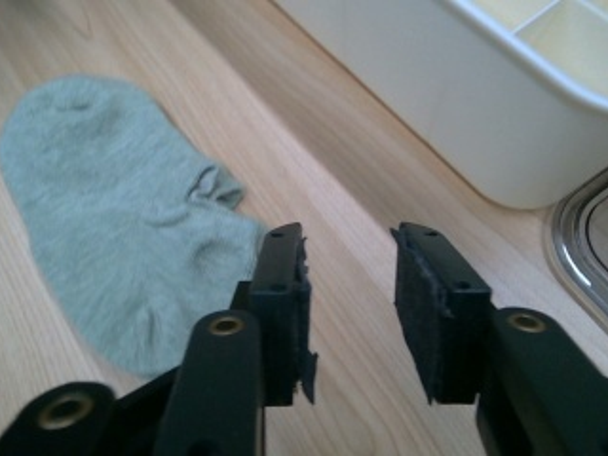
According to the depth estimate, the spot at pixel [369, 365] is 0.158m from the camera.
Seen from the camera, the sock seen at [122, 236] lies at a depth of 0.184m.
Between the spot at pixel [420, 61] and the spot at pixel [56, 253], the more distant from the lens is the spot at pixel [56, 253].
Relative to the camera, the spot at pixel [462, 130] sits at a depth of 0.157m.
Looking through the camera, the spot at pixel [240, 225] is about 0.182m away.
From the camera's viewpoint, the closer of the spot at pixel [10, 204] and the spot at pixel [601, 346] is the spot at pixel [601, 346].
